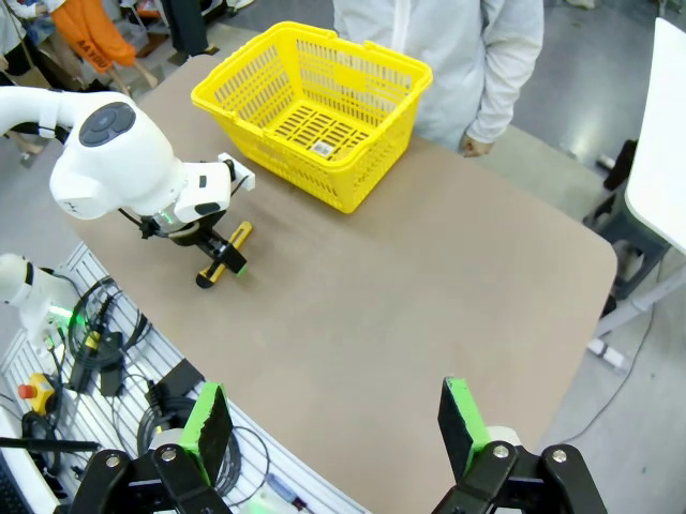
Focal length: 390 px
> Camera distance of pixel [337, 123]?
0.731 metres
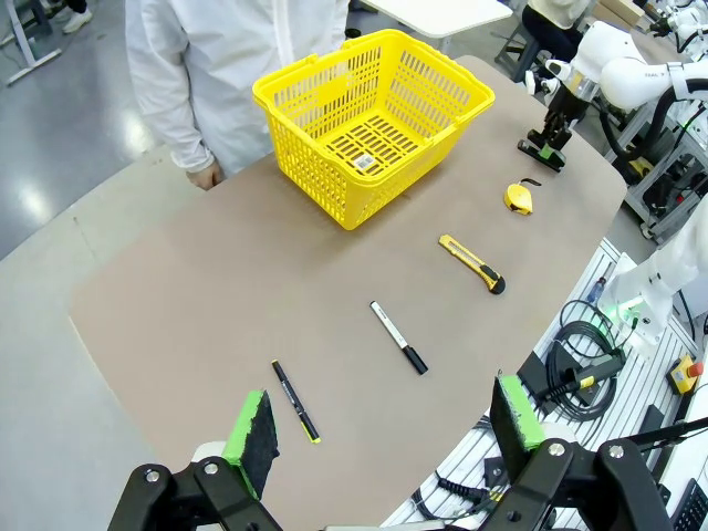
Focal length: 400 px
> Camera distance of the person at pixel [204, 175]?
0.890 metres
